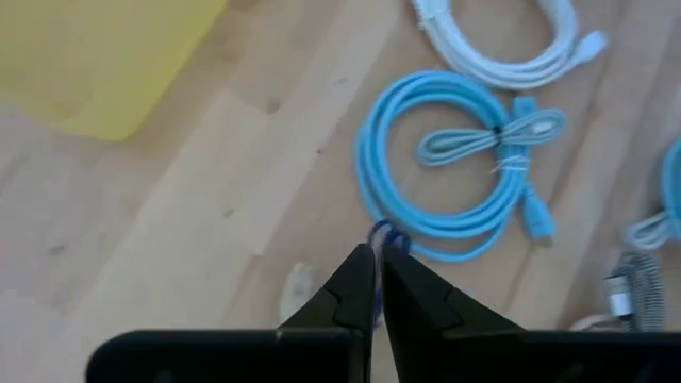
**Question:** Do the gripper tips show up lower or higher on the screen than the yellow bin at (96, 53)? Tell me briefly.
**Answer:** The gripper tips are lower in the 2D image.

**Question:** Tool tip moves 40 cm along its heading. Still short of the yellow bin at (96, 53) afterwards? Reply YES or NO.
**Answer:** NO

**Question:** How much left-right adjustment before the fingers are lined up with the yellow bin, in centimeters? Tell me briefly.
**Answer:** My estimate is 19.2 cm to the left.

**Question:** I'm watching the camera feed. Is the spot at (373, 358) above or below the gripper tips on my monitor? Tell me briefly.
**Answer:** The spot at (373, 358) appears below the gripper tips in the frame.

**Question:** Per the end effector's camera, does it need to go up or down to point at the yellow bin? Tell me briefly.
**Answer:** Go up.

